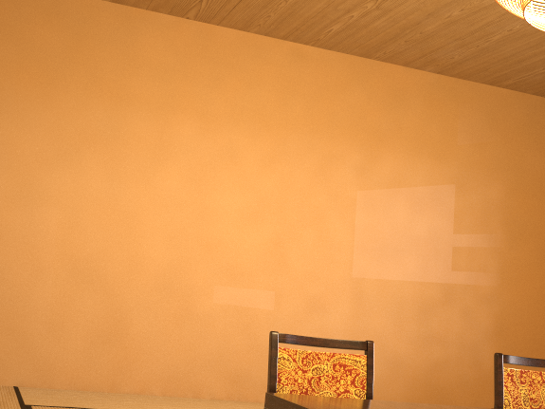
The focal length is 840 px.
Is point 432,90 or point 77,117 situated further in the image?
point 432,90

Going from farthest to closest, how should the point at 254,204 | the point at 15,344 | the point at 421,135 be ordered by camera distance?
the point at 421,135 → the point at 254,204 → the point at 15,344

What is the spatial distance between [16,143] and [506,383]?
3.26 m

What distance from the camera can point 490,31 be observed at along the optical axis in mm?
5352

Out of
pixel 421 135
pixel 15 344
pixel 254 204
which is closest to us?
pixel 15 344

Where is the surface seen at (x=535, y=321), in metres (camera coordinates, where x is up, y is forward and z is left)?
(-0.90, 6.44, -2.04)

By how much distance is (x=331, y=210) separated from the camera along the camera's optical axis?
5.95 m

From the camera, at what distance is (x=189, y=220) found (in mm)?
5597

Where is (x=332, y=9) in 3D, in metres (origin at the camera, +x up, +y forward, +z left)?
(1.19, 5.25, -0.36)

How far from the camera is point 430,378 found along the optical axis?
6.10 m

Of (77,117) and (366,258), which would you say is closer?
(77,117)

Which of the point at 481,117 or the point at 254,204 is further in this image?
the point at 481,117

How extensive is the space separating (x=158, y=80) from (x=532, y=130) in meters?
2.92

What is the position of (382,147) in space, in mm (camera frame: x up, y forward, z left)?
(407, 6119, -793)

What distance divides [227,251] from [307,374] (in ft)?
7.31

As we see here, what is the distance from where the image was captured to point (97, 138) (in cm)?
544

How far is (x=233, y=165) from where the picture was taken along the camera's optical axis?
5.73m

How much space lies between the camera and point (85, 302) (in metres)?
5.33

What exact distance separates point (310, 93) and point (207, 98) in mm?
751

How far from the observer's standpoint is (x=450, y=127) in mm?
6322

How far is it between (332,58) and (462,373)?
2.49m

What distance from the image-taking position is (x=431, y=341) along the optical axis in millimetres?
6125

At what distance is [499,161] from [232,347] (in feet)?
8.26
